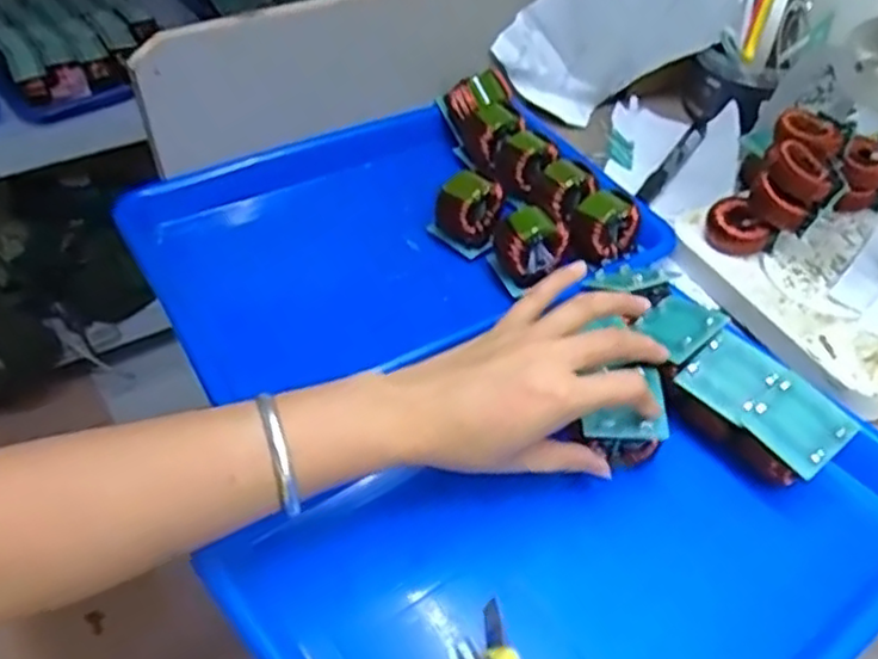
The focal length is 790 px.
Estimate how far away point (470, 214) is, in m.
0.542
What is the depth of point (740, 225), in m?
0.533
